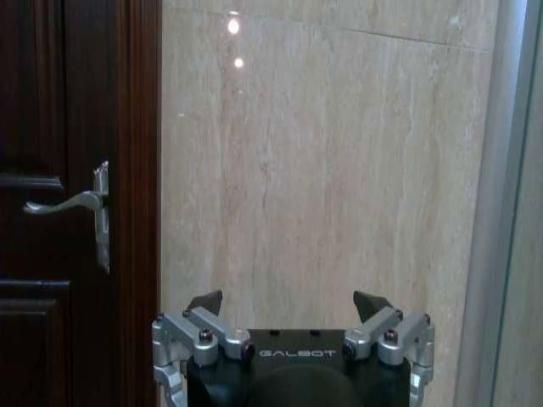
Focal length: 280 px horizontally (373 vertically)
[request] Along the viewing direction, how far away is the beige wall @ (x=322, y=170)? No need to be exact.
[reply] 421 millimeters
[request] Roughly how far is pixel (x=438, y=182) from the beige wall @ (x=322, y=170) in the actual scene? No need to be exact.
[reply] 194 millimeters
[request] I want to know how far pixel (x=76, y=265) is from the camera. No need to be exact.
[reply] 493 millimeters
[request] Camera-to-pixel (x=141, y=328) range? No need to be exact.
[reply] 393 millimeters
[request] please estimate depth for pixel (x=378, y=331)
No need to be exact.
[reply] 136 millimeters
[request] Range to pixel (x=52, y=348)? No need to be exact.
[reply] 503 millimeters
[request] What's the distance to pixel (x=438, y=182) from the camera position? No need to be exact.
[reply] 444 millimeters
